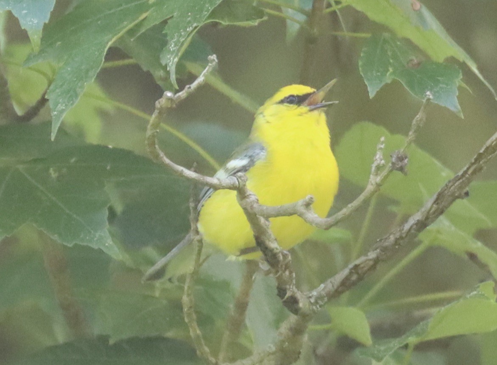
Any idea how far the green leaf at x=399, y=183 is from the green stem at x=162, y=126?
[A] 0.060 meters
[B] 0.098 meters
B
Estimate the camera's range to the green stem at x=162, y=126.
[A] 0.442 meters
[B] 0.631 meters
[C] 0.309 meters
A
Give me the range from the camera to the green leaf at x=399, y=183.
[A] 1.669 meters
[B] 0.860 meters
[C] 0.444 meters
C
